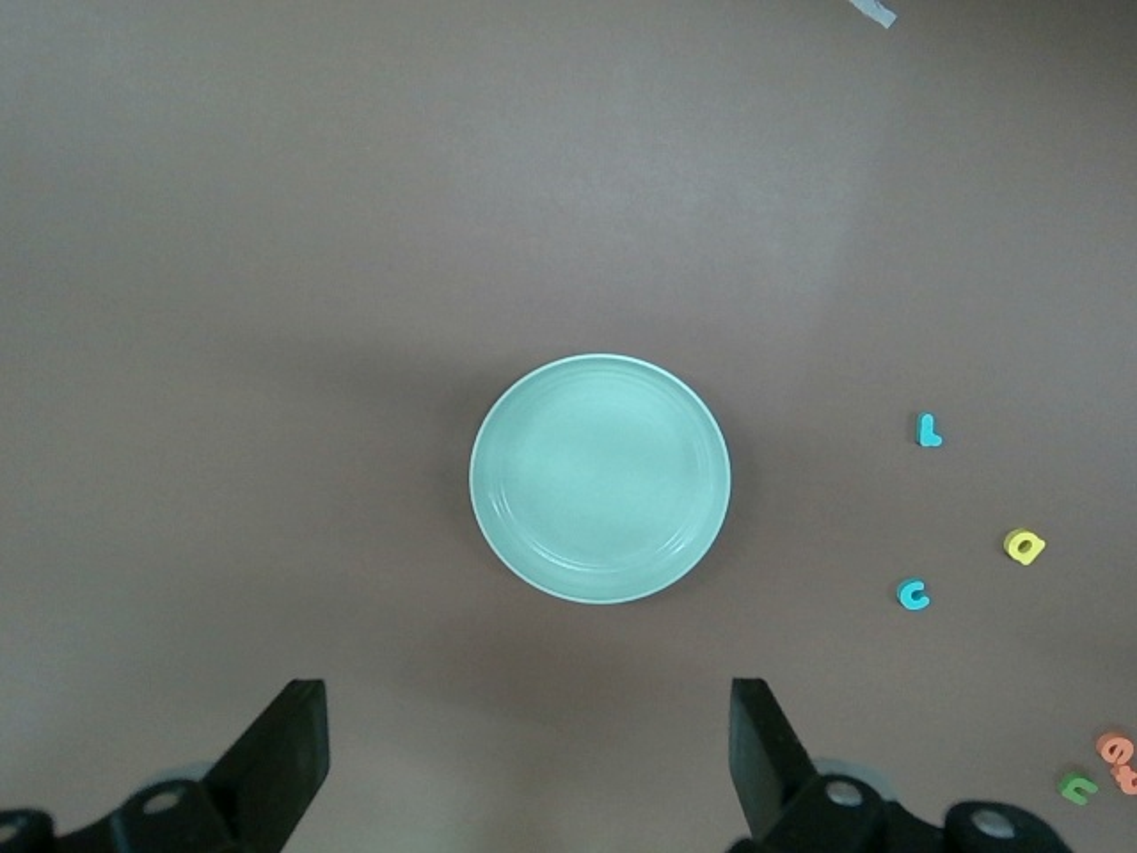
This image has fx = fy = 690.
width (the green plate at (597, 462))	19.7 cm
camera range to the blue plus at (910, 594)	55.6 cm
